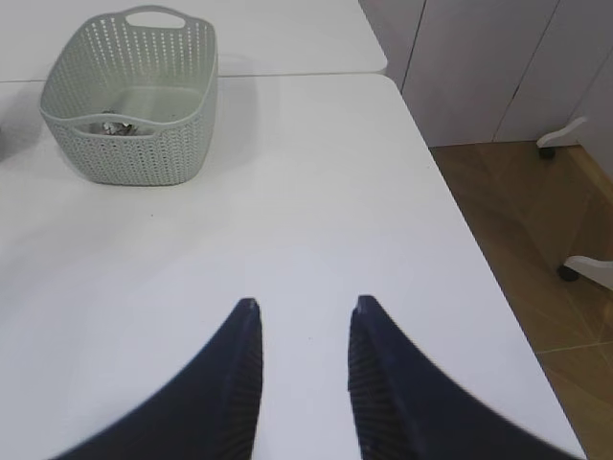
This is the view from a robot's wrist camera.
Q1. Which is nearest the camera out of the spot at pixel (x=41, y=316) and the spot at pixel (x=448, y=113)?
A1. The spot at pixel (x=41, y=316).

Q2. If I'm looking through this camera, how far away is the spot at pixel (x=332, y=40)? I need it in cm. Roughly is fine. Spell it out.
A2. Seventy-three centimetres.

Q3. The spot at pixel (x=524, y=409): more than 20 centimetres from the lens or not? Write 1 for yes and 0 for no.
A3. 1

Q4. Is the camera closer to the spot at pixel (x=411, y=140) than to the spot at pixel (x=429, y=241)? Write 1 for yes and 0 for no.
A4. 0

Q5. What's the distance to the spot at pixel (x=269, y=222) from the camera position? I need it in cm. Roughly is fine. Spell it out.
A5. Forty-seven centimetres.

